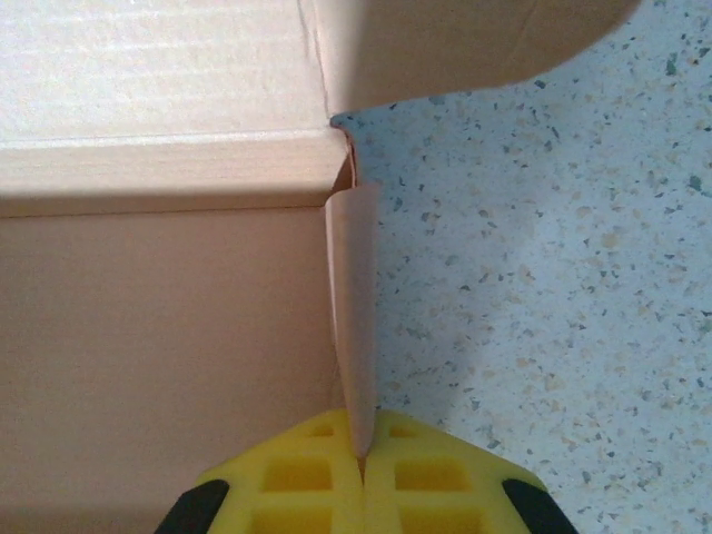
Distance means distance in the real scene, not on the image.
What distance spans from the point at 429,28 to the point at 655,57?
61 millimetres

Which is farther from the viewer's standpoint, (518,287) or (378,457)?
(518,287)

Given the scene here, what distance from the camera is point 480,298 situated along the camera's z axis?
116 millimetres

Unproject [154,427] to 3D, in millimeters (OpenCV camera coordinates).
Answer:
(-57, 43, 120)

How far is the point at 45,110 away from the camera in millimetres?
117

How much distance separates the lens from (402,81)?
11.6 centimetres

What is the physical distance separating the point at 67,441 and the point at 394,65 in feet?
0.45

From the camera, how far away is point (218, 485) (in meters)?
0.06

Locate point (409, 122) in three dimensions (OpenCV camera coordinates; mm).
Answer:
(14, -40, 116)

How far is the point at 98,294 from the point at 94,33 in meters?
0.07

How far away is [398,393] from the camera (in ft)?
0.38

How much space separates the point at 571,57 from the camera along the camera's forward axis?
115mm

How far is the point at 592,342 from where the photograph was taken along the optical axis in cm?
11.6

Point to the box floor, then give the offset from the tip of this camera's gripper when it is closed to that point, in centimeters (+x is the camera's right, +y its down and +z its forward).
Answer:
[167,356], offset (-5.4, -1.1, 2.6)

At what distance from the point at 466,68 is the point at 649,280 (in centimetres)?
7.5

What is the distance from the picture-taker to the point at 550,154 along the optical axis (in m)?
0.12

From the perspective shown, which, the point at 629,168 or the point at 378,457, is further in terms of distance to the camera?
the point at 629,168

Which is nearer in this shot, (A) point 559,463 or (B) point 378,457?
(B) point 378,457
